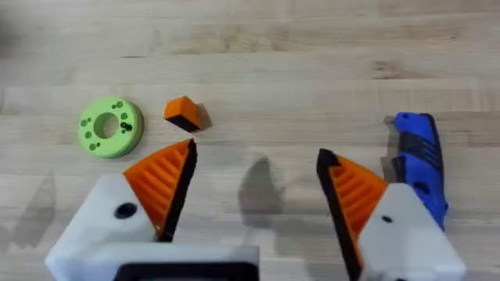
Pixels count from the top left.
Any idea how wide the bright green disc is? Give it in inches. Just the number.
3.6
Give me the range from the camera to the bright green disc. Give it in inches. Just the number.
15.4
